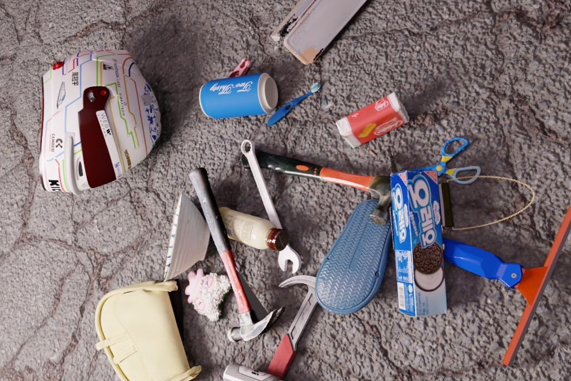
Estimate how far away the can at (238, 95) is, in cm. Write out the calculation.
Opposite edges: (198, 100), (277, 90)
Actual span across the line of sight ≈ 16.0 cm
Span in pixels = √((277 - 198)² + (100 - 90)²) = 80 px
Focal length ≈ 510 px
Distance = focal length · actual span / span in pixels = 510 · 16.0 / 80 = 102.0 cm
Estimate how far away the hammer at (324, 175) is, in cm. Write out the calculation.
Opposite edges: (259, 166), (390, 192)
Actual span across the line of sight ≈ 24.5 cm
Span in pixels = √((390 - 259)² + (192 - 166)²) = 134 px
Distance = focal length · actual span / span in pixels = 510 · 24.5 / 134 = 93.2 cm
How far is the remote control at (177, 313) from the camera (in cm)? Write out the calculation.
Opposite edges: (173, 279), (182, 340)
Actual span across the line of sight ≈ 12.4 cm
Span in pixels = √((182 - 173)² + (340 - 279)²) = 62 px
Distance = focal length · actual span / span in pixels = 510 · 12.4 / 62 = 102.0 cm
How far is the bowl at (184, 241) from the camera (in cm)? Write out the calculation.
Opposite edges: (183, 192), (167, 280)
Actual span across the line of sight ≈ 17.5 cm
Span in pixels = √((183 - 167)² + (280 - 192)²) = 89 px
Distance = focal length · actual span / span in pixels = 510 · 17.5 / 89 = 100.3 cm
